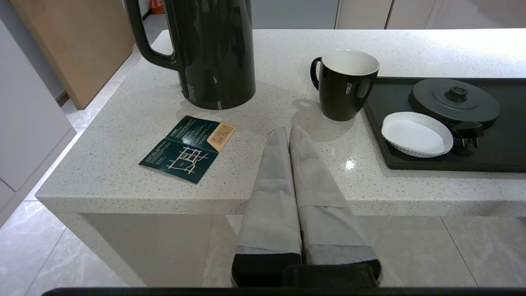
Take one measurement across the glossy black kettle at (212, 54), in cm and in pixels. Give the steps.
Physical size ~ 18.2 cm
Opposite edges: (141, 54), (252, 54)
Size in pixels = 252 - 141 = 111 px
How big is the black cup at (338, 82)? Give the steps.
Physical size ~ 11.9 cm
Opposite edges: (326, 115), (351, 50)
Size in pixels = sqrt((351 - 326)**2 + (115 - 50)**2) = 70 px
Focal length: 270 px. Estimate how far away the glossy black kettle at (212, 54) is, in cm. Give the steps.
Depth = focal length * physical size / size in pixels = 270 * 18.2 / 111 = 44.3 cm
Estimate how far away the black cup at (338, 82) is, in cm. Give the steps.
Depth = focal length * physical size / size in pixels = 270 * 11.9 / 70 = 45.9 cm
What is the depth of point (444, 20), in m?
1.746
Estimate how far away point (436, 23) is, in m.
1.835
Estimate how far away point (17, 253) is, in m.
1.145
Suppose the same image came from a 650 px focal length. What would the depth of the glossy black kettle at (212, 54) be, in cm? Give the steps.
Depth = focal length * physical size / size in pixels = 650 * 18.2 / 111 = 106.6 cm
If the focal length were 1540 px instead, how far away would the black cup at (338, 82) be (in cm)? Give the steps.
Depth = focal length * physical size / size in pixels = 1540 * 11.9 / 70 = 261.8 cm
